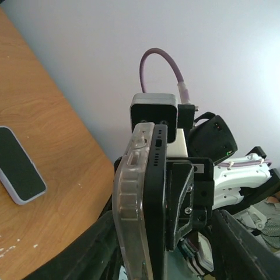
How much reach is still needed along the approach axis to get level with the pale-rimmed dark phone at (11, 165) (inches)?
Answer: 10.8
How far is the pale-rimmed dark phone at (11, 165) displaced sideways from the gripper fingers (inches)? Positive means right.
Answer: -10.9
